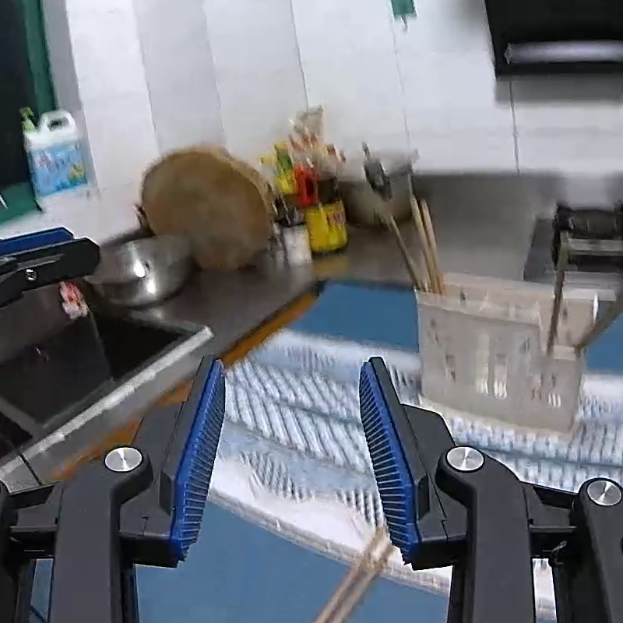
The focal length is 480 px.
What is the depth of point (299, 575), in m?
0.346
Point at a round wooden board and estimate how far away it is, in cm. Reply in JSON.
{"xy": [200, 193], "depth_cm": 112.1}
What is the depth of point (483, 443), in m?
0.449
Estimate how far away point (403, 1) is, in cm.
124.0
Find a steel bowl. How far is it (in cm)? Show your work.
Pixel: (156, 277)
Edge pixels: (91, 286), (193, 259)
Apparent size = √((193 − 91)² + (286 − 259)²) = 106 px
Actual size ≈ 24.1 cm
Depth = focal length × actual size ÷ apparent size = 480 × 24.1 ÷ 106 = 109.1 cm
